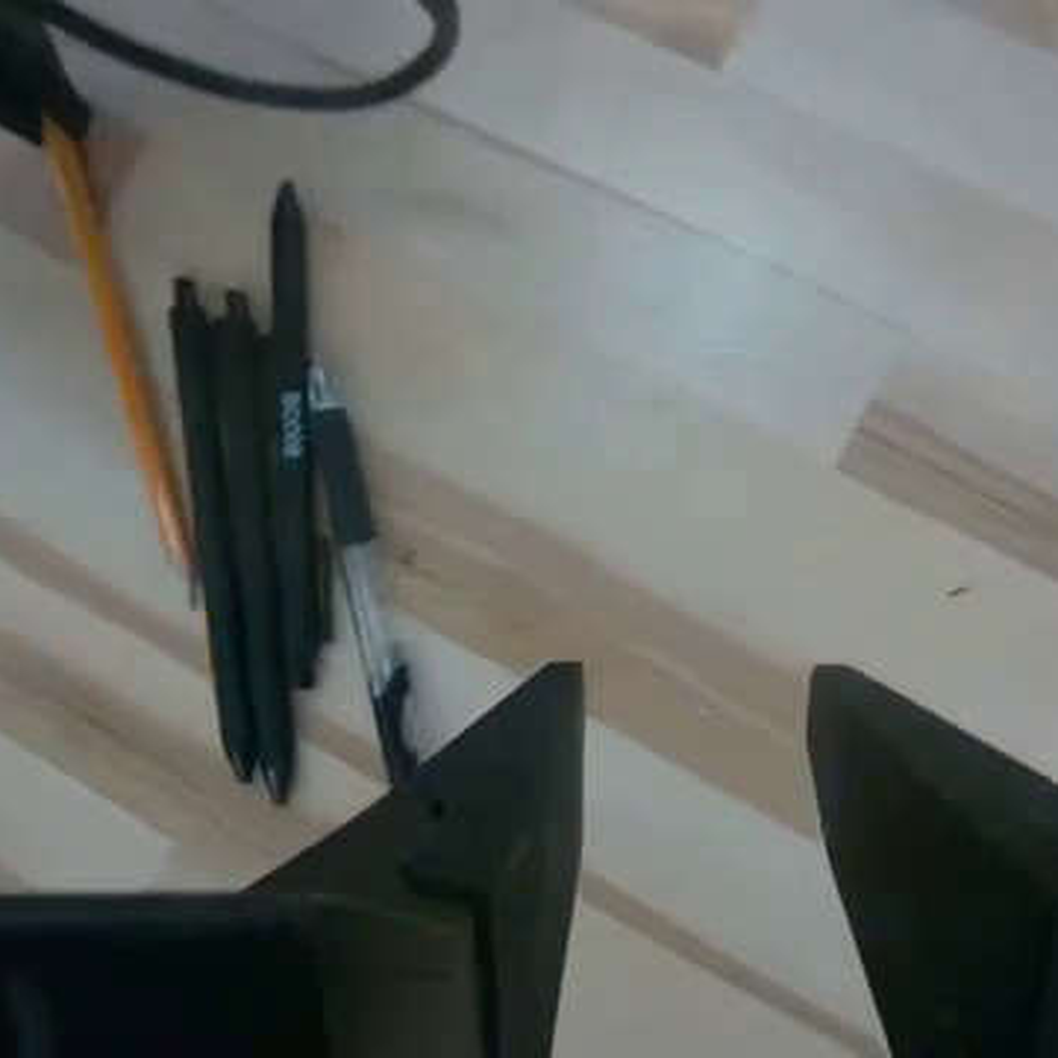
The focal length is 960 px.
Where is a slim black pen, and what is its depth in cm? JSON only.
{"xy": [333, 442], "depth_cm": 27.0}
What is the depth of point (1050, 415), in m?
0.254
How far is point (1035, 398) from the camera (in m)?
0.255
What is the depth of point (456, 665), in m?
0.265
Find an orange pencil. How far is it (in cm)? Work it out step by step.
Location: (66, 151)
Edges: (56, 127), (192, 584)
Span in pixels = √((192 - 56)² + (584 - 127)²) = 477 px
Actual span ≈ 14.5 cm
Depth = focal length · actual span / span in pixels = 960 · 14.5 / 477 = 29.2 cm
